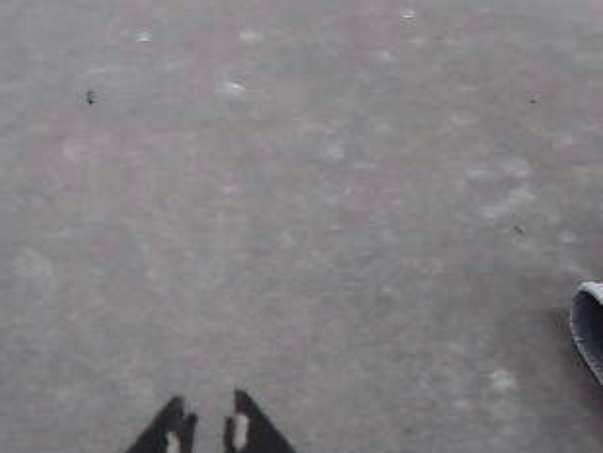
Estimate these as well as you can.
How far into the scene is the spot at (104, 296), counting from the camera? 321 mm.
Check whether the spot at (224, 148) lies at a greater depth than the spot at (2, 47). No.
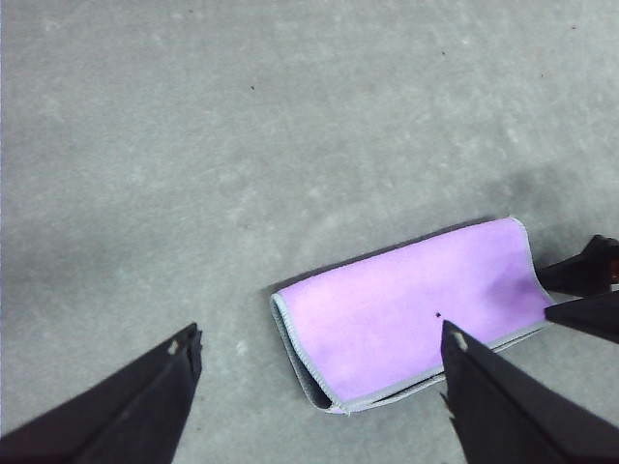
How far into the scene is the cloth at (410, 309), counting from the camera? 367 mm.
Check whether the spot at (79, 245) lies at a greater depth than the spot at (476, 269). No.
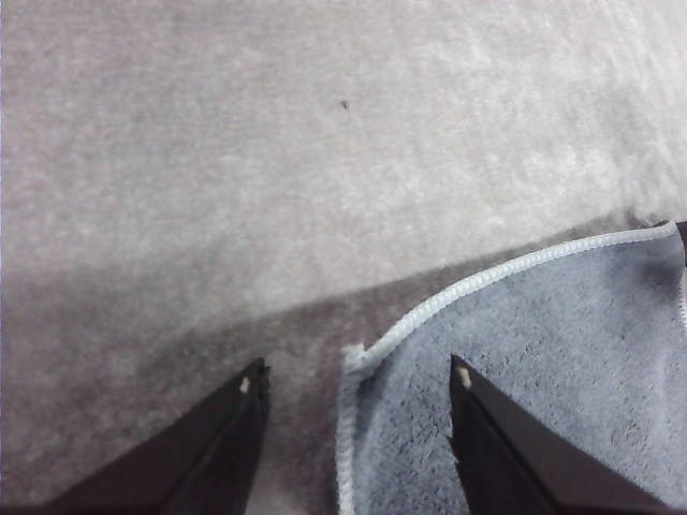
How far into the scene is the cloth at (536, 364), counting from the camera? 197 mm.
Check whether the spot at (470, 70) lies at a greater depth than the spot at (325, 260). Yes.
